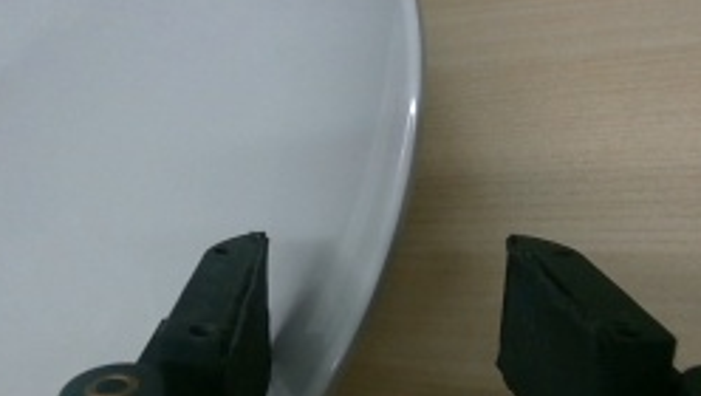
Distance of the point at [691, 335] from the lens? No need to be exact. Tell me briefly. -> The range from the camera to the point at [691, 335] is 12 cm.
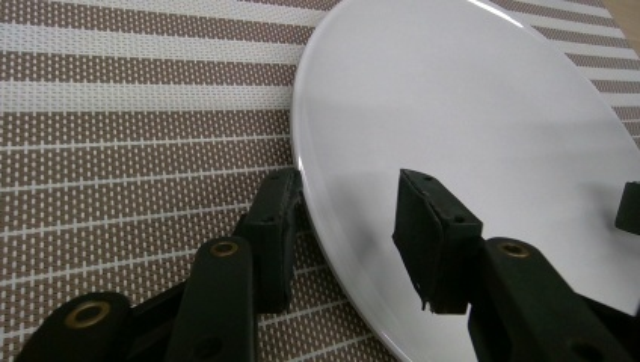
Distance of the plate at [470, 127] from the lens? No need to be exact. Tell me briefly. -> The range from the camera to the plate at [470, 127] is 16 cm.
